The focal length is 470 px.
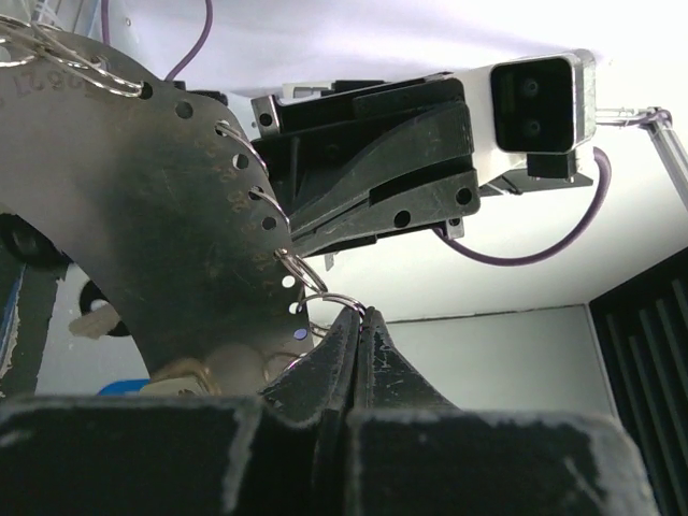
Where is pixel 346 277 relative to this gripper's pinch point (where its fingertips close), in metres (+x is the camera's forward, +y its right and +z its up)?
(2.013, 0.010, -0.074)

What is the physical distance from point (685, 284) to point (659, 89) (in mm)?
1641

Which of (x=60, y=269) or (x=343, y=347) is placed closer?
(x=343, y=347)

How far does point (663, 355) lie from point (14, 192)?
290.7cm

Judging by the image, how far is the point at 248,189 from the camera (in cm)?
15.7

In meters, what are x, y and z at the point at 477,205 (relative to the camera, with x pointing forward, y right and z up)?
(0.211, 0.062, 0.024)

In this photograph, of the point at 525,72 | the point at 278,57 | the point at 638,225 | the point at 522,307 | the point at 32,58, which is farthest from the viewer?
the point at 522,307

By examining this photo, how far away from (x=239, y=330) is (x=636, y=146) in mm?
1609

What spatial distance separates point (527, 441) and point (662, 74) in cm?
122.5

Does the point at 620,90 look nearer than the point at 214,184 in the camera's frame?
No

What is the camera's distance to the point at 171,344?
0.156m

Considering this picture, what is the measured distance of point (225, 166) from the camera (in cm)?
15.5

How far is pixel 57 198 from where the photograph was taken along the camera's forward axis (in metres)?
0.152

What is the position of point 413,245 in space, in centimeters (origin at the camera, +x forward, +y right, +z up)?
(189.9, 28.8, 5.1)

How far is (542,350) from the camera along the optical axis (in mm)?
2848

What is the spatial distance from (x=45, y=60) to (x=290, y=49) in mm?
635

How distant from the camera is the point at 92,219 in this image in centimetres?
15.3

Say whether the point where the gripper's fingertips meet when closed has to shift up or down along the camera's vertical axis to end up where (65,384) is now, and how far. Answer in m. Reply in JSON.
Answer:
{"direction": "down", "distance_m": 0.098}

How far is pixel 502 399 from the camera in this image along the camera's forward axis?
2739mm

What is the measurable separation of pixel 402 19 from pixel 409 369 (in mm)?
724

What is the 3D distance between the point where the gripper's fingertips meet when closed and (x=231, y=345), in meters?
0.045

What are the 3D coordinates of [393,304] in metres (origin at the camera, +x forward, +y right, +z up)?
(2.585, 0.284, -0.262)

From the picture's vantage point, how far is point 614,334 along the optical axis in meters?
2.687

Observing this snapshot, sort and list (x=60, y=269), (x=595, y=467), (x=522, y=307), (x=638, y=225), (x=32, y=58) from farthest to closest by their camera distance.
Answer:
1. (x=522, y=307)
2. (x=638, y=225)
3. (x=60, y=269)
4. (x=32, y=58)
5. (x=595, y=467)

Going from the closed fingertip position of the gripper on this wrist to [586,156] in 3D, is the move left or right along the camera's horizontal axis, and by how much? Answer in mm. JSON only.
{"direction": "right", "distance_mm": 113}

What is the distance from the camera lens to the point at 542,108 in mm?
203

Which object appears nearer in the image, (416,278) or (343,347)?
(343,347)
